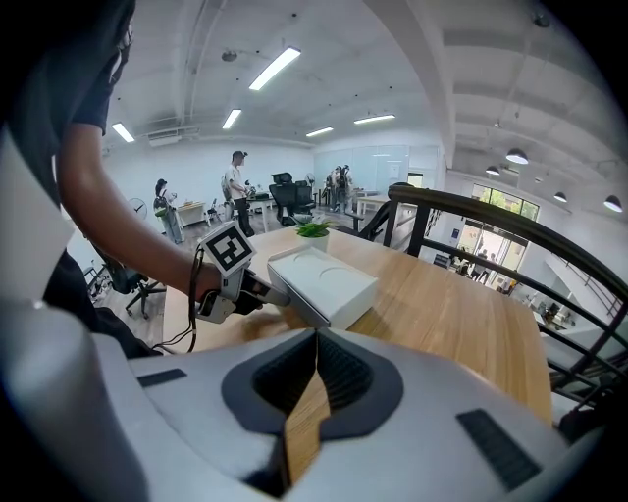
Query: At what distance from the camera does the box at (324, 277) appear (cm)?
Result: 32.1
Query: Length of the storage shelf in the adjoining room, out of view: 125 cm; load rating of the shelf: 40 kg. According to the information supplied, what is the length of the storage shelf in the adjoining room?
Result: The storage shelf is stated to be 125 cm long.
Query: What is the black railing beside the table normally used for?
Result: A railing is normally used to prevent people from falling over an edge.
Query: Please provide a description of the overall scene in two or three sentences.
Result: The photograph shows a bright, open indoor workspace with white walls, ceiling lights and a black metal railing, seen through a wide-angle lens. In the foreground, a person's arm reaches over a wooden table towards a white item, beside a small green plant and above the dark jaws of a gripper. Several other people are visible in the background.
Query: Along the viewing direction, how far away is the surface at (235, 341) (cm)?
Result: 25.1
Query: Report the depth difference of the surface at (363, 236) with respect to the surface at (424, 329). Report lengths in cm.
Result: 102.8
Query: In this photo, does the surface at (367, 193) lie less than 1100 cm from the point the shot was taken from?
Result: Yes
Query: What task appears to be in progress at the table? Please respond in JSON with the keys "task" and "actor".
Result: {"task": "handling a white box on a wooden table", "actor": "a person wearing a device with a black-and-white square marker near the hand"}
